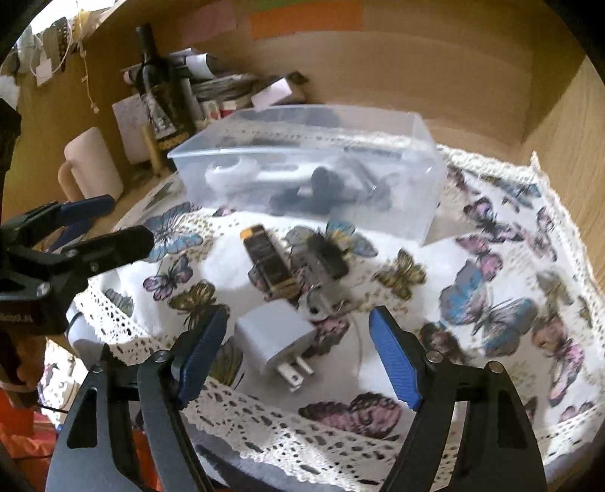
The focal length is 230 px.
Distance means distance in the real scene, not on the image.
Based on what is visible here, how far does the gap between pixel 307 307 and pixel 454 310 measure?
10.9 centimetres

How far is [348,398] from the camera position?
111mm

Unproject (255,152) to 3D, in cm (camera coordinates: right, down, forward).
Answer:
(-3.3, -7.9, 17.3)

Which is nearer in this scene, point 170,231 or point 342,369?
point 342,369

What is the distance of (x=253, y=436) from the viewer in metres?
0.098

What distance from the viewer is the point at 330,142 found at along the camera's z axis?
33.4 cm

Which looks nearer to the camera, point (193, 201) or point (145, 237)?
point (145, 237)

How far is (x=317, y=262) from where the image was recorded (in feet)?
0.592

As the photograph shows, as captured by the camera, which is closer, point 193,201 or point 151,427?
point 151,427

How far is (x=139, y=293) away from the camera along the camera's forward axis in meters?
0.175

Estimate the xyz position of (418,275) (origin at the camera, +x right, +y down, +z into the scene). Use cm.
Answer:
(9.4, 1.9, 16.3)

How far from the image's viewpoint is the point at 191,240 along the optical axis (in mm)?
217

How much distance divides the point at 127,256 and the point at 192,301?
79mm

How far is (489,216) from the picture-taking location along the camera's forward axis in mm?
196

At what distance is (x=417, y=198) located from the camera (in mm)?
155

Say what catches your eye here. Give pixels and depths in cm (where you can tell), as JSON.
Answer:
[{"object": "white plug adapter", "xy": [276, 341], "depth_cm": 10.7}, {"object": "pale pink mug", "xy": [91, 167]}, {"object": "dark wine bottle", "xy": [163, 98], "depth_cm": 25.9}, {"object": "clear plastic box", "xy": [310, 167]}, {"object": "black clip", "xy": [327, 250], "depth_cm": 18.6}]

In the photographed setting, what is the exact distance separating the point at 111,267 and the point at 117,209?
327mm

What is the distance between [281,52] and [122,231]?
1.373 feet
